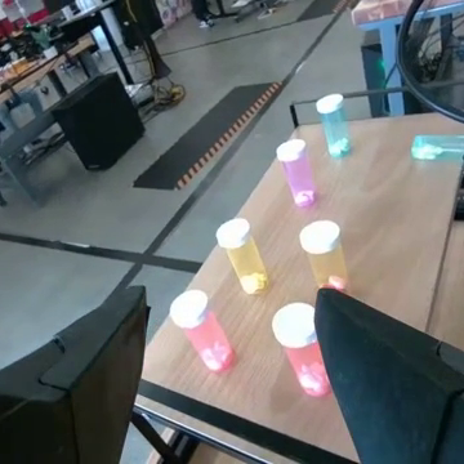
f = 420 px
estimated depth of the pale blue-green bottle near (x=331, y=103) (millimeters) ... 424
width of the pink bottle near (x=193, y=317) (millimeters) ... 22
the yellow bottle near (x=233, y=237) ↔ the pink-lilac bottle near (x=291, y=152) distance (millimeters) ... 118
